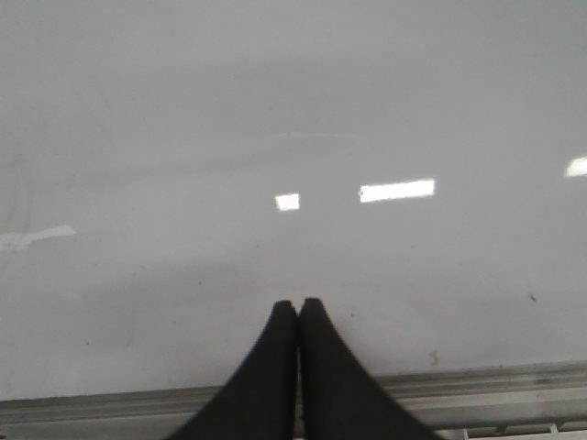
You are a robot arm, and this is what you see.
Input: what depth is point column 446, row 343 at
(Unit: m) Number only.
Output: 0.16
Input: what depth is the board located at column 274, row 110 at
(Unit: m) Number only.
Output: 0.16
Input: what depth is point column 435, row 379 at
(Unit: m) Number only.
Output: 0.16
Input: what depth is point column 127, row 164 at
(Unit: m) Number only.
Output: 0.16
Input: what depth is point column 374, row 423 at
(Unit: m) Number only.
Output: 0.06
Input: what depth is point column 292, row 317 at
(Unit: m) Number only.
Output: 0.10
